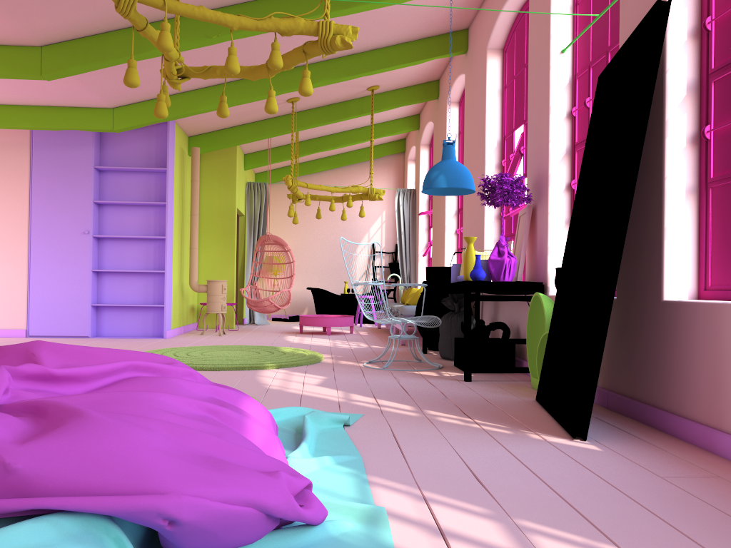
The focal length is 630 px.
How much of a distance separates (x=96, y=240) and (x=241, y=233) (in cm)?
376

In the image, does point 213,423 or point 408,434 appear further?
point 408,434

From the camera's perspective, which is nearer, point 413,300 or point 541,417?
point 541,417

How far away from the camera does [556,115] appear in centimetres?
523

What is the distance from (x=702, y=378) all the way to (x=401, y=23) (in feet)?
18.9

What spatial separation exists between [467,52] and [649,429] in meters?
6.10

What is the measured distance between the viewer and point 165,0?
12.4 ft

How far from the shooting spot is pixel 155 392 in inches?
81.0

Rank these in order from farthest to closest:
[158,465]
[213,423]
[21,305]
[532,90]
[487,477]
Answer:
[21,305], [532,90], [487,477], [213,423], [158,465]

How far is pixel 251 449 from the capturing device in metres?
2.01

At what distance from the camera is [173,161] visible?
8944 mm

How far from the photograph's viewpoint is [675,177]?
3.45 m

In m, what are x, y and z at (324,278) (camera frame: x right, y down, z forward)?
(-0.93, -0.06, 14.27)

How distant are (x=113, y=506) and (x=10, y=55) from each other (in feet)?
19.1

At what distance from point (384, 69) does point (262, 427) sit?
6669 mm

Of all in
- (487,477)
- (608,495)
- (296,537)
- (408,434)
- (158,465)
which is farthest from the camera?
(408,434)

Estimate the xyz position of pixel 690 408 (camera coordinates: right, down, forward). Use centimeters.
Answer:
(163, 64, 317)

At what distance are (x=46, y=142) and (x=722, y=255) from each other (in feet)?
27.3

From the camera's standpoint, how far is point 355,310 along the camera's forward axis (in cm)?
1304

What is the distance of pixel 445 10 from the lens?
7404 mm

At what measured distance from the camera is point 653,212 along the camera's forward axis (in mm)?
3549

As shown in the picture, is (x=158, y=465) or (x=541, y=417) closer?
(x=158, y=465)

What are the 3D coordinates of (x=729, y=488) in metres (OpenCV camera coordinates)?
(1.39, 0.79, 2.42)
